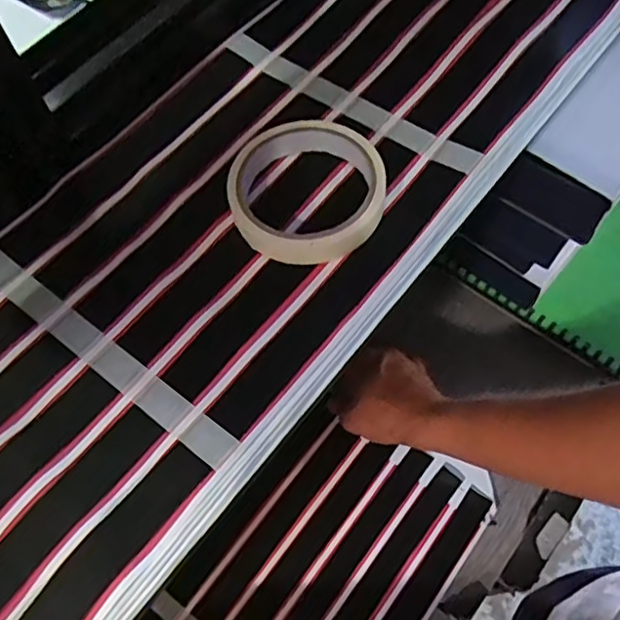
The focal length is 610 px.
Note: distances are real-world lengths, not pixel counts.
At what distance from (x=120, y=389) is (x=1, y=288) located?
0.333 feet

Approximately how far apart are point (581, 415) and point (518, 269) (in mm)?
218

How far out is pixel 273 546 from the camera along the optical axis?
582mm

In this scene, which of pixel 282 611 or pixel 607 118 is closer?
pixel 607 118

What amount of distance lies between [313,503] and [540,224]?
32.8cm

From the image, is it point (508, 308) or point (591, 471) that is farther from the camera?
point (508, 308)

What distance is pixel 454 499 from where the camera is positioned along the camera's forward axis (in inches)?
23.22

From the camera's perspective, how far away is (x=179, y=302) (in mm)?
581

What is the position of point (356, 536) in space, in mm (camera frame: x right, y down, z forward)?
(45, 217, 582)

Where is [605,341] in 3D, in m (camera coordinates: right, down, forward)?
(0.294, 0.031, 0.609)

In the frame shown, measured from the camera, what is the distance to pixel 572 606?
52.5 cm

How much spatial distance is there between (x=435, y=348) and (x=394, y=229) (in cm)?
22.9

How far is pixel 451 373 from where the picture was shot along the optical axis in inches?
26.71

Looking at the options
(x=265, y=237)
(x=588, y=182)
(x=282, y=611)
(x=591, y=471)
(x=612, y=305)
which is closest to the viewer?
(x=265, y=237)

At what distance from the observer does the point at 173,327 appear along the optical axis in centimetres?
58.2

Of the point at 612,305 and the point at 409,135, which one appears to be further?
the point at 612,305

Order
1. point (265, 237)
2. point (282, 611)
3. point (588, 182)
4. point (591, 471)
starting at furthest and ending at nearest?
1. point (282, 611)
2. point (588, 182)
3. point (591, 471)
4. point (265, 237)

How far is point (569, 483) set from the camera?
0.418 meters

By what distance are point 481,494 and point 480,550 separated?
0.166 ft

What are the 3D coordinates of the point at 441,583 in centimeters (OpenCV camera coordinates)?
(12.1, 25.0, 55.5)

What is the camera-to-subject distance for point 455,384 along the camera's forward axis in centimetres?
67.7

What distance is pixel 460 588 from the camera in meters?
0.553

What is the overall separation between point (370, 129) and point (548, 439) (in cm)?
24.0
